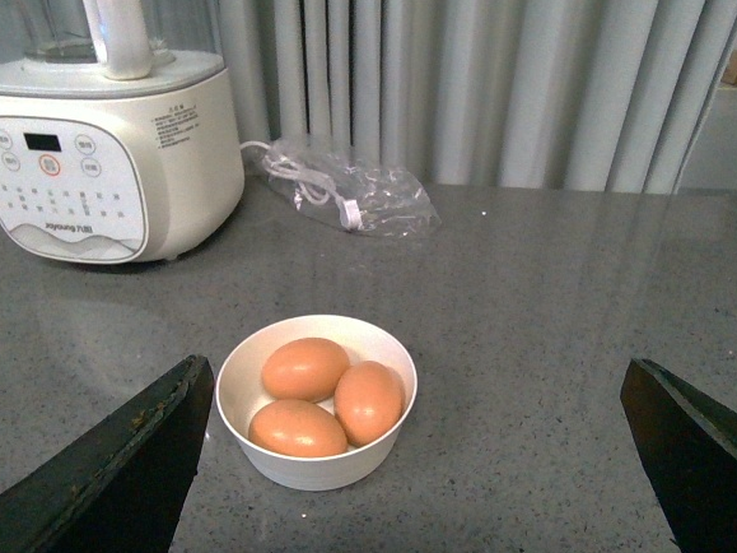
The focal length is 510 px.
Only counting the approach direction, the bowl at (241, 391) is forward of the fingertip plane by 0.16 m.
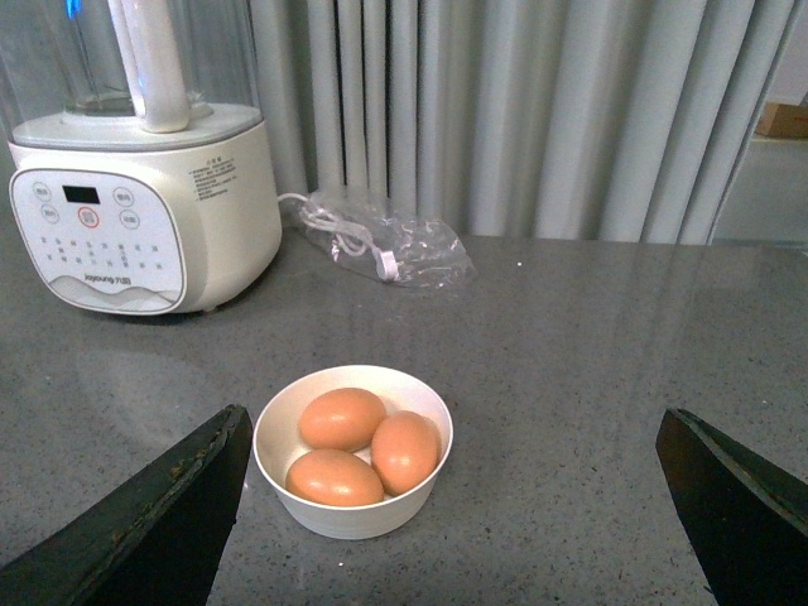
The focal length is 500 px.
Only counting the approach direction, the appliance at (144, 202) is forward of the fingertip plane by 0.32 m.
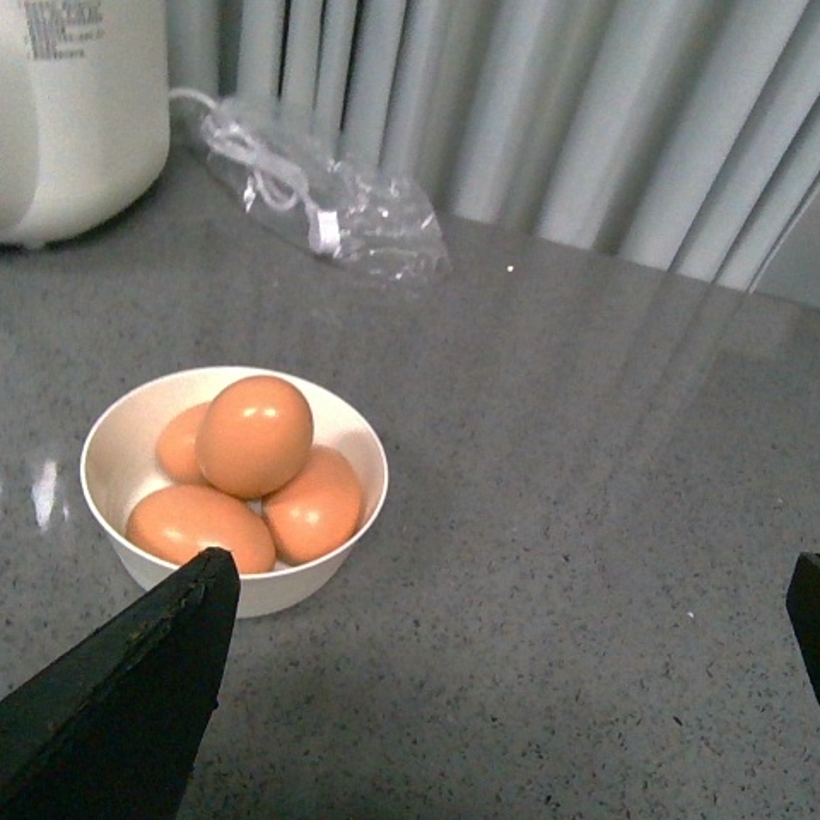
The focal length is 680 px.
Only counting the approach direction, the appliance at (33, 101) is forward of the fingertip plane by 0.32 m.
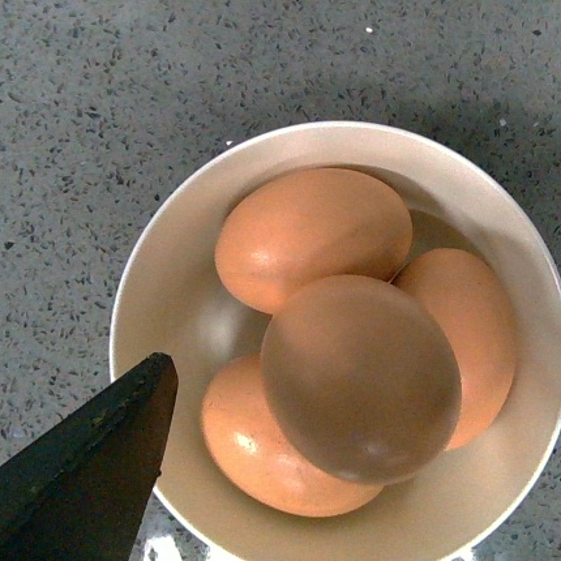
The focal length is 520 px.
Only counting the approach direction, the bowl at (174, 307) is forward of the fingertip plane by 0.05 m.
